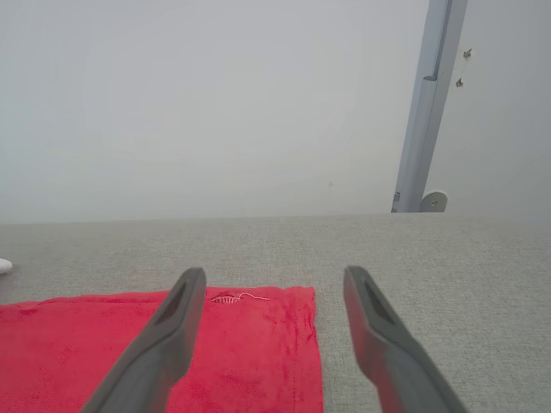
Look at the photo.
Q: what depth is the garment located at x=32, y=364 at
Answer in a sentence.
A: The camera depth at the garment located at x=32, y=364 is 23.3 centimeters.
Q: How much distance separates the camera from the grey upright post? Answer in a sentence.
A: The grey upright post is at a depth of 52.1 centimeters.
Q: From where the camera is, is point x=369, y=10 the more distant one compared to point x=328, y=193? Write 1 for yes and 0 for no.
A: 0
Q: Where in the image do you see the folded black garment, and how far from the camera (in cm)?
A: I can't find the folded black garment in this picture.
